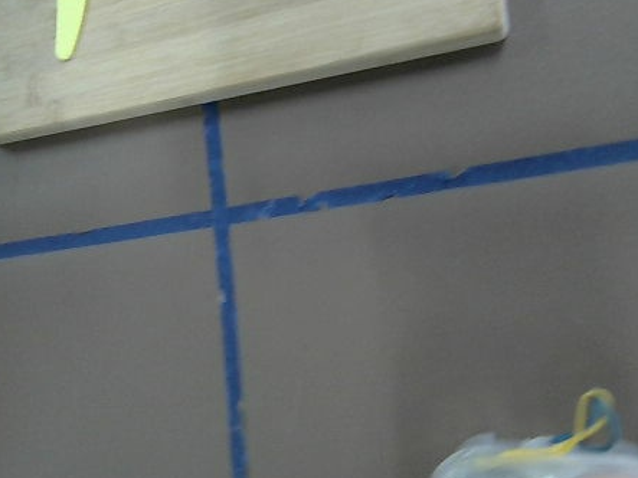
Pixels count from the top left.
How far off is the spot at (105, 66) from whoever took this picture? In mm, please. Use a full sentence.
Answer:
From where the picture was taken, the spot at (105, 66) is about 388 mm away.
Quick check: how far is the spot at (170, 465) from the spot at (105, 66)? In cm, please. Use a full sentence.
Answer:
Measured point to point, the spot at (170, 465) and the spot at (105, 66) are 23.4 cm apart.
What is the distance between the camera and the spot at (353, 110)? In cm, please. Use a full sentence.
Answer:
The camera sees the spot at (353, 110) at a depth of 35.1 cm.
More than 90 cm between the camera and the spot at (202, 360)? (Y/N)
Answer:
N
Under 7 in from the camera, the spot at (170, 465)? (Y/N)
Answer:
N
